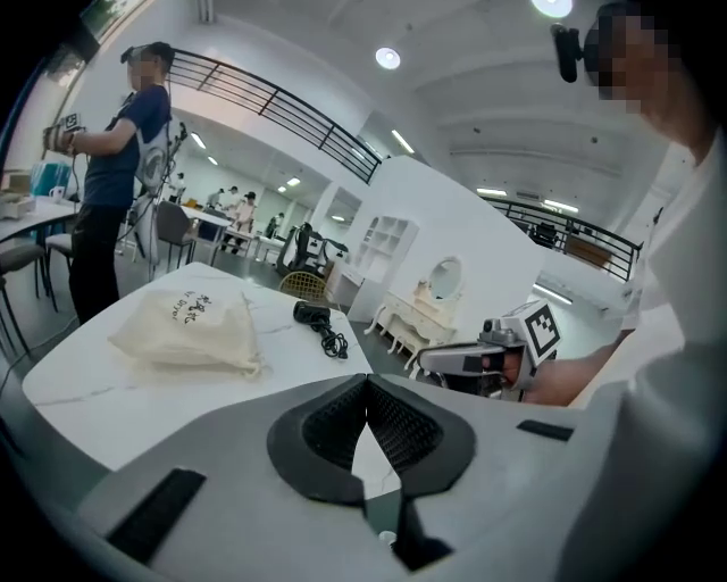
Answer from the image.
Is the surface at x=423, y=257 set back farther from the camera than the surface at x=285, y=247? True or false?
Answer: False
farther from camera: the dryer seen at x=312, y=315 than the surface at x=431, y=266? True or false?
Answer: False
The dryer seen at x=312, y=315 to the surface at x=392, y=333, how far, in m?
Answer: Roughly 2.3 meters
